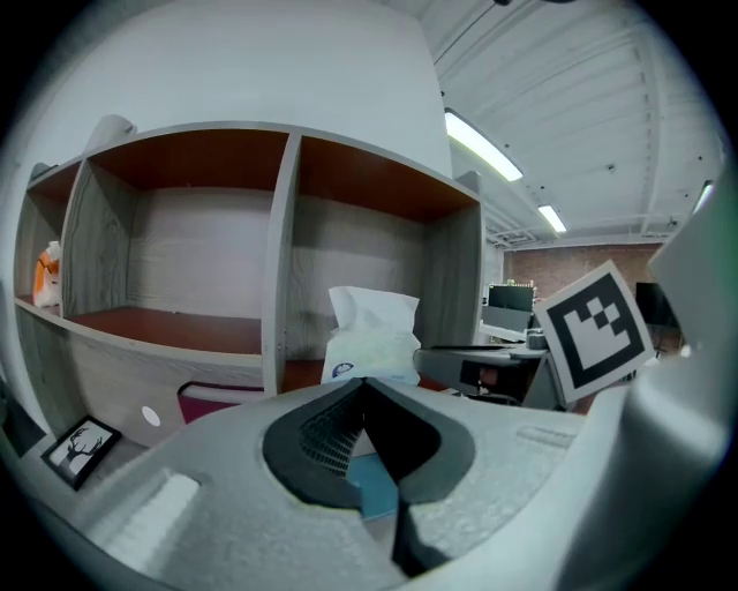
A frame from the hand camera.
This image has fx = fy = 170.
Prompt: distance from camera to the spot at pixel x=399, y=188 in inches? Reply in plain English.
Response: 8.4 inches or so.

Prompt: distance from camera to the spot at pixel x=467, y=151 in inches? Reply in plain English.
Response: 62.3 inches or so.

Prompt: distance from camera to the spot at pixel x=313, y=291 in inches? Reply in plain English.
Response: 10.4 inches or so.

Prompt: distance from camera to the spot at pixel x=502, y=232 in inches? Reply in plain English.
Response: 129.7 inches or so.

